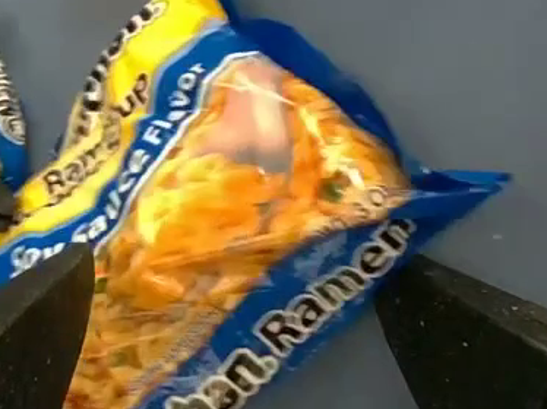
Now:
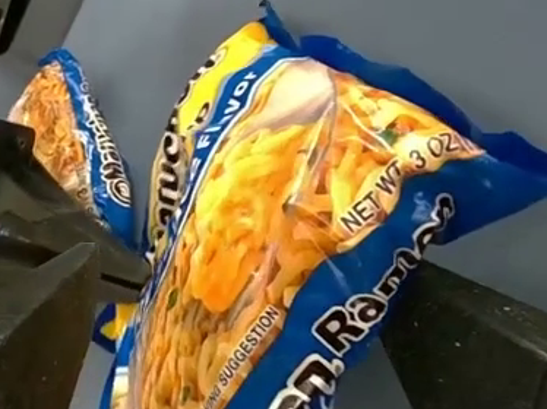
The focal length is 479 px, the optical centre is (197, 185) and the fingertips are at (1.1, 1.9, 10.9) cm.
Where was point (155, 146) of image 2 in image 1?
[74, 92]
